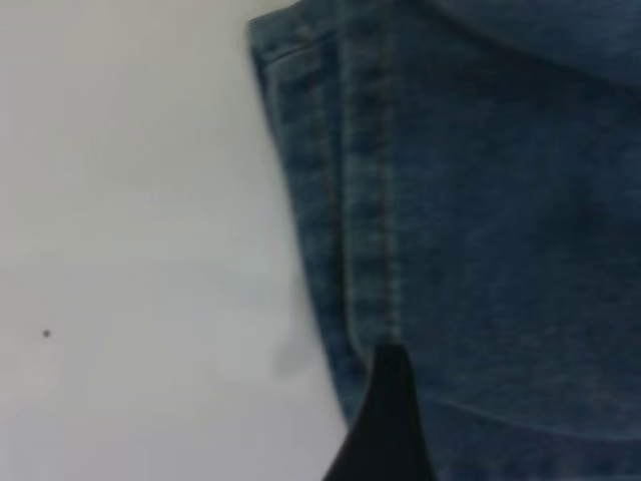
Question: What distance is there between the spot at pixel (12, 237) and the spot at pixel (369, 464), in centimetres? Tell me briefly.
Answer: Straight line: 24.1 cm.

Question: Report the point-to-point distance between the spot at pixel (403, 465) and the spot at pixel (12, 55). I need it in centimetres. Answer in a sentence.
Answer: It comes to 26.5 cm.

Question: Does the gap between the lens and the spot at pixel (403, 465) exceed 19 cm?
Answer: no

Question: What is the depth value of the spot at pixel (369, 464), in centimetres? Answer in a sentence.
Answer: That's 8.4 cm.

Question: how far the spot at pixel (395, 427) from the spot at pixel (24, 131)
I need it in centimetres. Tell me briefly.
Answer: 23.8 cm

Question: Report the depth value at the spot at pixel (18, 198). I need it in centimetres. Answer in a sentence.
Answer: I'd say 27.1 cm.

